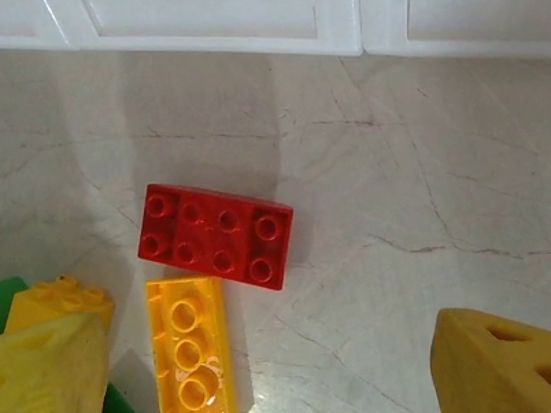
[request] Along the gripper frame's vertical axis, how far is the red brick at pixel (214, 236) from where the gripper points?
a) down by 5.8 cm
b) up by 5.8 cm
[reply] a) down by 5.8 cm
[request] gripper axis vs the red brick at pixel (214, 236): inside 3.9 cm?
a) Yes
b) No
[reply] b) No
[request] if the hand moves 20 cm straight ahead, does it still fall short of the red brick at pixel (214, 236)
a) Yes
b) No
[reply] b) No
